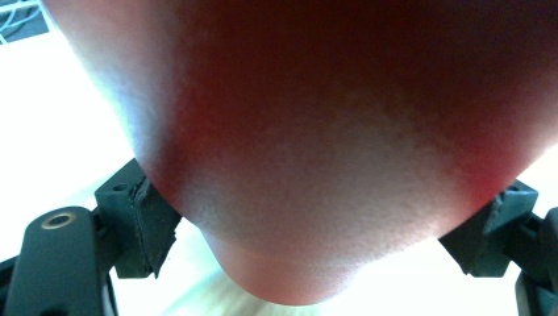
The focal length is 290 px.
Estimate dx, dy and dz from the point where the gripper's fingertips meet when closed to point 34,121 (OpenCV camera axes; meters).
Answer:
(-0.195, -0.030, 0.103)

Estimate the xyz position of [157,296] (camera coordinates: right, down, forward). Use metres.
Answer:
(-0.064, 0.072, 0.148)

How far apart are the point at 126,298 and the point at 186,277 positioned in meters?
0.031

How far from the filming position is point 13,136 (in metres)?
0.205

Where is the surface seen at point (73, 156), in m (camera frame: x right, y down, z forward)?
(-0.145, -0.002, 0.200)

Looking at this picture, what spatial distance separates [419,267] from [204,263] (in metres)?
0.124

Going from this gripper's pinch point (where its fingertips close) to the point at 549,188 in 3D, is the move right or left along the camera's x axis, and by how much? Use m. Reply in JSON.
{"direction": "right", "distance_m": 0.191}

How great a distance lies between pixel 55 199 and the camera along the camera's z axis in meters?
0.179

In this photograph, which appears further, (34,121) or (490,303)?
(34,121)

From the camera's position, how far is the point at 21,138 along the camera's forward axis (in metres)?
0.204

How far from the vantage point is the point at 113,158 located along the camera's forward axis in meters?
0.200

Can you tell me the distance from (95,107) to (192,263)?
157mm

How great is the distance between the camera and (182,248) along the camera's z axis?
0.164 metres

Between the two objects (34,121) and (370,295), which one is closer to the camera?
(370,295)

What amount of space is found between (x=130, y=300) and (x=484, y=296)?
0.631 feet

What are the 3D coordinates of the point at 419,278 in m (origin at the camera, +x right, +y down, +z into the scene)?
(0.080, 0.069, 0.163)

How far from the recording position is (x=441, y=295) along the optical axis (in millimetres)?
158

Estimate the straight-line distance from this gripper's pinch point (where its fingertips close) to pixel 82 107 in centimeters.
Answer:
20.8

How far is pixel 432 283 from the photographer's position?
16.1 centimetres

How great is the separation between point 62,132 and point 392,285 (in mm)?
248

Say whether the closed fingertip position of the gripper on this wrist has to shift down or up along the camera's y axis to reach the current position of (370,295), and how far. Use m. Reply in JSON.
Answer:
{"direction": "down", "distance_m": 0.074}

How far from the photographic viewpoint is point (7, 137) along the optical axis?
20.3 cm

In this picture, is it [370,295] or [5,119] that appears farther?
[5,119]

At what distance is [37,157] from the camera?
7.72 inches

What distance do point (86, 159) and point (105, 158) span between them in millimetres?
13
